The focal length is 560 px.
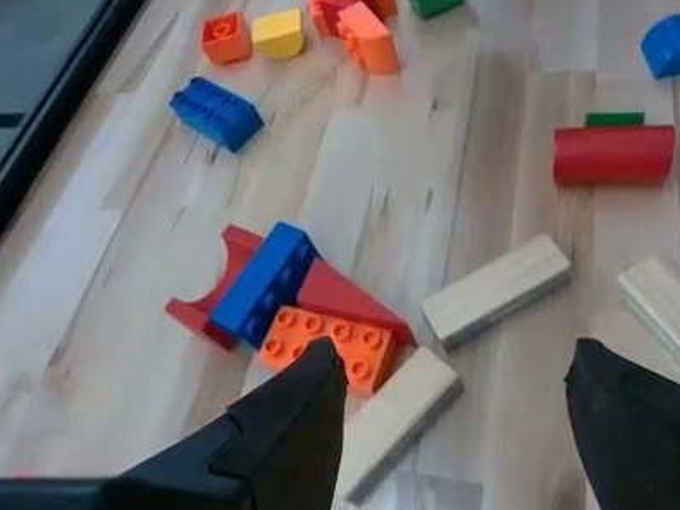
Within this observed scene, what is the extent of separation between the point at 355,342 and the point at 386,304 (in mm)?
38

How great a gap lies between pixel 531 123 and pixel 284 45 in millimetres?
202

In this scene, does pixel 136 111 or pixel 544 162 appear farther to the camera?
pixel 136 111

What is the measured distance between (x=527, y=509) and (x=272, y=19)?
1.259 feet

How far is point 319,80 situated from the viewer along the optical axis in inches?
16.58

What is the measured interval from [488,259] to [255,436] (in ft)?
0.816

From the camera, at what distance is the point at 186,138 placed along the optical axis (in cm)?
42.9

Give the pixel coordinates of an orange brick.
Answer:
(341, 340)

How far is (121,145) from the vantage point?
44.8 centimetres

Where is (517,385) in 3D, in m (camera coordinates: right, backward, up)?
(0.085, -0.258, -0.062)

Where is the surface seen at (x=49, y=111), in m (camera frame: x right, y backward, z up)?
(-0.230, -0.473, 0.114)

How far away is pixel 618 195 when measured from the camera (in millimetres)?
294

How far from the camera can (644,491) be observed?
72 millimetres

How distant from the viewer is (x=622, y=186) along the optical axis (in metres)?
0.296

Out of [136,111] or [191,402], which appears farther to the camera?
[136,111]

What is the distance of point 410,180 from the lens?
34.4 centimetres

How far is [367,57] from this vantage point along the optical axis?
0.396 m

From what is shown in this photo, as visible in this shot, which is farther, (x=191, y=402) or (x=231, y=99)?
(x=231, y=99)
